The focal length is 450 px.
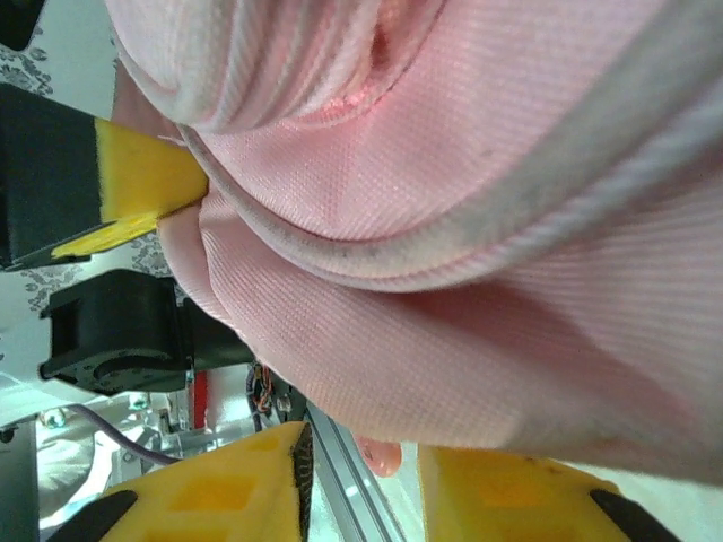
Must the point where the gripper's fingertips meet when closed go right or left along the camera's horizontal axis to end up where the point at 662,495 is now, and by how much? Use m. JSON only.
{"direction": "right", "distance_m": 0.068}

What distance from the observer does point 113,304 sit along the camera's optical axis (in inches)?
12.33

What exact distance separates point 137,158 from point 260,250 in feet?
0.281

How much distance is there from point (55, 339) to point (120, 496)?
0.302 meters

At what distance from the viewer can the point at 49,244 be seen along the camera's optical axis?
15.0 centimetres

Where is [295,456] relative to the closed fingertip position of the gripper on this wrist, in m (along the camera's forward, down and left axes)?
(-0.018, -0.004, 0.012)

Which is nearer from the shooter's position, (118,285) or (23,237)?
(23,237)

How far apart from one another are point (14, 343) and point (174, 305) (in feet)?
0.355

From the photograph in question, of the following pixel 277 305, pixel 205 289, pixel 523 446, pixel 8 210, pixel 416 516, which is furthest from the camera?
pixel 416 516

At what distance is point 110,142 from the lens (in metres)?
0.149

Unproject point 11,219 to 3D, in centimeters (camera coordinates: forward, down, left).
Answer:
(14.8, -1.9, 11.8)

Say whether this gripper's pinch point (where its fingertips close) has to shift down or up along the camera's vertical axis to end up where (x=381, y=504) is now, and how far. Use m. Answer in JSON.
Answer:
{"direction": "down", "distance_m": 0.082}

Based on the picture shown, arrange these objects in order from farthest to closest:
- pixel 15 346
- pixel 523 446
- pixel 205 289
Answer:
1. pixel 15 346
2. pixel 205 289
3. pixel 523 446

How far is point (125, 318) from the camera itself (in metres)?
0.309

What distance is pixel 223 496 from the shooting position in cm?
7.0

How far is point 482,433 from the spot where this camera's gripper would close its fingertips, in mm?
33

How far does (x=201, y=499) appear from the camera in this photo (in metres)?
0.070

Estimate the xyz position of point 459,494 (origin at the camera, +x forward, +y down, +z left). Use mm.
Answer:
(63, 31, -14)

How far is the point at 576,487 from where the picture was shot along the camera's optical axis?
0.210 ft

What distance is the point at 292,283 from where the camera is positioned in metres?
0.088

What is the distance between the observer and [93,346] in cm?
29.6

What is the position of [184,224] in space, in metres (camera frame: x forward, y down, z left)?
(0.155, -0.018, 0.062)

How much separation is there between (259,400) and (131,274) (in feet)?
0.523

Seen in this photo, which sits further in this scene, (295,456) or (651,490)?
(651,490)

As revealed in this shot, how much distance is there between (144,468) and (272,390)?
0.433 metres

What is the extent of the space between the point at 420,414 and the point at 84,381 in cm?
31.3

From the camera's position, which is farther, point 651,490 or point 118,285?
point 118,285
